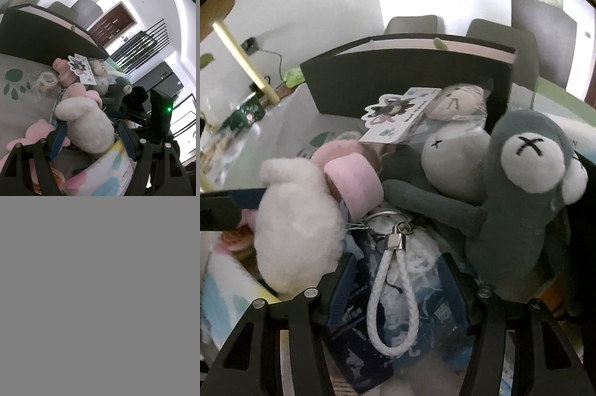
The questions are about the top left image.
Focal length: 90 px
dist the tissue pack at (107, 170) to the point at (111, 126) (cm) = 7.7
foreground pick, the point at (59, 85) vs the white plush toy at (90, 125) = white plush toy at (90, 125)
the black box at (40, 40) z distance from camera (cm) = 14.3
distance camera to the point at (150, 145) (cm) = 6.8
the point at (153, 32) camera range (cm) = 187.3
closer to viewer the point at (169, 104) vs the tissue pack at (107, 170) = tissue pack at (107, 170)
